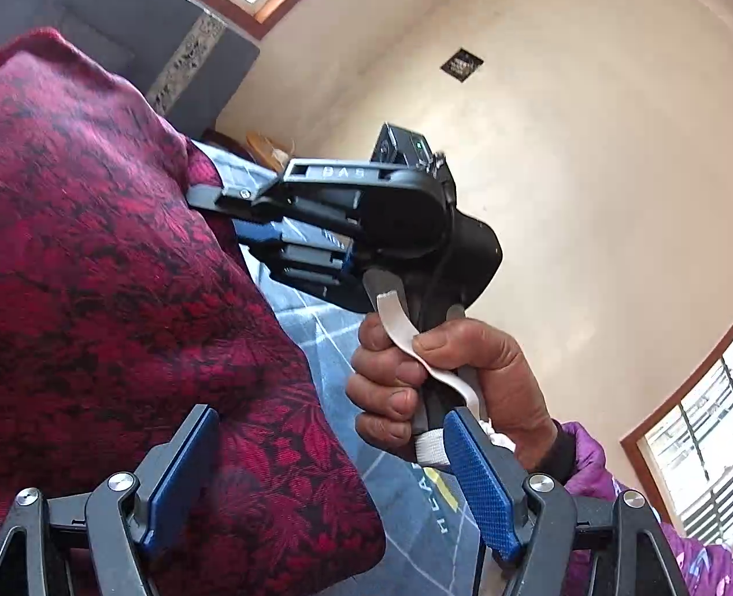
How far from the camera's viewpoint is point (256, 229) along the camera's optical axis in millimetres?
188

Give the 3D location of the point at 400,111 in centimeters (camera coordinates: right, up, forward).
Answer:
(19.9, 98.1, 169.2)

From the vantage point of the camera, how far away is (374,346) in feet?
0.573

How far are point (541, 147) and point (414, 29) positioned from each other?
104.6cm

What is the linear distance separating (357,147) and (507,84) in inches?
34.59

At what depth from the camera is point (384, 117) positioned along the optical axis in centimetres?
173.2

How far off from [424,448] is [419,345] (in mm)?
49

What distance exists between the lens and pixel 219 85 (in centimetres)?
106.8

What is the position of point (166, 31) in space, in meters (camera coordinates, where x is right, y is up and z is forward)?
(-0.607, 0.875, 0.764)

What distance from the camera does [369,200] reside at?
0.498 ft

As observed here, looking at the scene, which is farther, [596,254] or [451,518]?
[596,254]

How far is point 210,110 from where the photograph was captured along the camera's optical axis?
43.79 inches

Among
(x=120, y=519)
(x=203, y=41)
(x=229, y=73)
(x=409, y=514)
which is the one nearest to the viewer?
(x=120, y=519)

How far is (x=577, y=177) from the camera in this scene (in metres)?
1.322

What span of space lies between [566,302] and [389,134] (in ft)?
4.657

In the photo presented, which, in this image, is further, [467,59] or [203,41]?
[467,59]

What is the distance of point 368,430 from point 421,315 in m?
0.064

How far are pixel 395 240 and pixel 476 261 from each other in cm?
4.2

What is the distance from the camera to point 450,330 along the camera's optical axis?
16.2 centimetres

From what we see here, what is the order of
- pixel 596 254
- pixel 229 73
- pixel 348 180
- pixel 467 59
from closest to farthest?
pixel 348 180 < pixel 229 73 < pixel 596 254 < pixel 467 59

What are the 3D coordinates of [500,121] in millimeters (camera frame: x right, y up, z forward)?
(658, 848, 1474)

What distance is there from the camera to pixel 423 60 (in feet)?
5.350

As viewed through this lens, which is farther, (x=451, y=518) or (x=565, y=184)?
(x=565, y=184)
